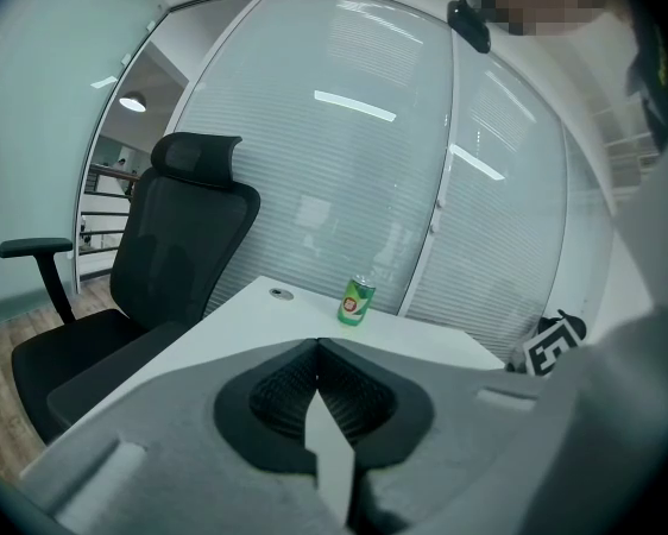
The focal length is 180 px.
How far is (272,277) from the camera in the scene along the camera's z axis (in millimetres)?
613

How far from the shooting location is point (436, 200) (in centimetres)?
58.1

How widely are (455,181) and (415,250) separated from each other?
0.320 meters

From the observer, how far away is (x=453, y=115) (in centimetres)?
51.9

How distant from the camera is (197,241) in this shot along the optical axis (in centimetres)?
41.5

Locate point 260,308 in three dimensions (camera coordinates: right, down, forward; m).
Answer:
(-0.154, 0.089, 0.359)

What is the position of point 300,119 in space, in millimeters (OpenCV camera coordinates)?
(-111, -519, 504)

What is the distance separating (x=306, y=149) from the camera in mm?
530

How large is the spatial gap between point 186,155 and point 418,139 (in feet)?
2.602

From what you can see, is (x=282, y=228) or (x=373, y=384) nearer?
(x=373, y=384)

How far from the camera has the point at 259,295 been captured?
0.415 meters

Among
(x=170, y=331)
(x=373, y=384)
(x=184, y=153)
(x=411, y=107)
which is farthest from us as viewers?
(x=411, y=107)

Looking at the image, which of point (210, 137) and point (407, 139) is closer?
point (210, 137)

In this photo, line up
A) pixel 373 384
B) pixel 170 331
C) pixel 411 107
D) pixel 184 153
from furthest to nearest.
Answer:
1. pixel 411 107
2. pixel 184 153
3. pixel 170 331
4. pixel 373 384

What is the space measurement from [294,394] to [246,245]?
23.42 inches

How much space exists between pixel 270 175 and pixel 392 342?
624 mm

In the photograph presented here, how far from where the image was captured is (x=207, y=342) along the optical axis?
0.208 m

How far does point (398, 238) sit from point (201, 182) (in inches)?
26.20

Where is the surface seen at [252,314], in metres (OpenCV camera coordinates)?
(-0.158, 0.094, 0.326)

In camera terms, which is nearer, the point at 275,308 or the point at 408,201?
the point at 275,308

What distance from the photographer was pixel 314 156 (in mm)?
538

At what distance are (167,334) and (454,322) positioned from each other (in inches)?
36.95

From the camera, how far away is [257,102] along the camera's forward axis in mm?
474
